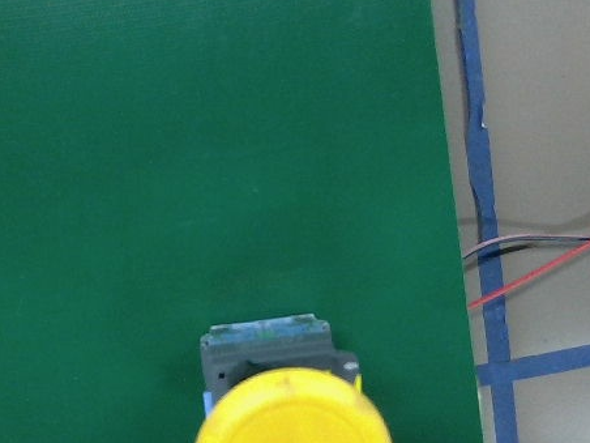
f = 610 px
[request] Is pixel (90, 47) farther from the camera than pixel (572, 293), or is it the other way around?
[reply] pixel (572, 293)
[request] Would you say pixel (482, 199) sits under 50 centimetres away from the camera? Write 1 for yes and 0 for no.
[reply] 1
[request] Tell me which of pixel (145, 7) and pixel (443, 65) sits nearer to the lens.
[reply] pixel (145, 7)
[request] Estimate how far from the lens pixel (385, 281) is. Use centimeters.
[reply] 18.8
[request] Where along the depth axis is pixel (197, 182), counting from the camera, in centimeters?
[reply] 17.9
[request] Give the 3D distance separating pixel (572, 293) and pixel (145, 7). Use centimeters.
[reply] 21.0
[request] How far is pixel (197, 182) from pixel (443, 65), in centimeters?
[reply] 13.0
